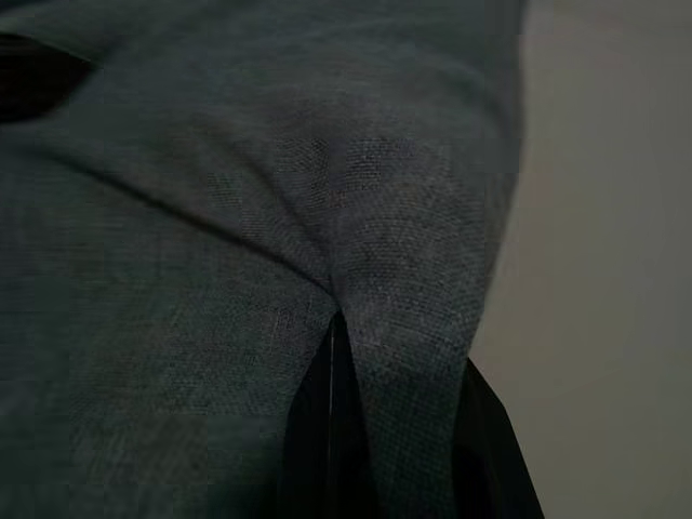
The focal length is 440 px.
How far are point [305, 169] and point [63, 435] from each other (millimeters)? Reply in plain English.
The distance from point [305, 169] to point [63, 435] is 74 mm.
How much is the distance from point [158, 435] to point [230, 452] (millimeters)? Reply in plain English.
Measured in 3D, the distance from point [158, 435] to point [230, 452] is 14 mm.
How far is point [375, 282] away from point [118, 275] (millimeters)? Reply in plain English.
distance from point [375, 282] to point [118, 275] is roughly 68 mm
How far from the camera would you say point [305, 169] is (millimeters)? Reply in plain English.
Point [305, 169] appears at a camera distance of 106 mm.
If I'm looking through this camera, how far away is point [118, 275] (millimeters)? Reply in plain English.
Point [118, 275] is at a depth of 107 mm.
